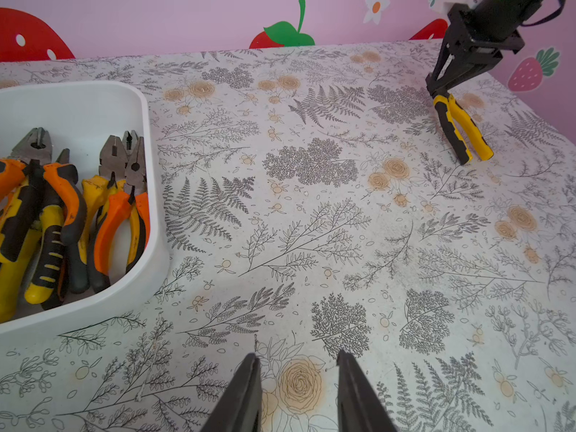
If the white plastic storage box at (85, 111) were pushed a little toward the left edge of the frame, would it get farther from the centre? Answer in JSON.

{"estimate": "yes"}

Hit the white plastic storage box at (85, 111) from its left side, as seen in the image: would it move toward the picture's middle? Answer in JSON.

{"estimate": "yes"}

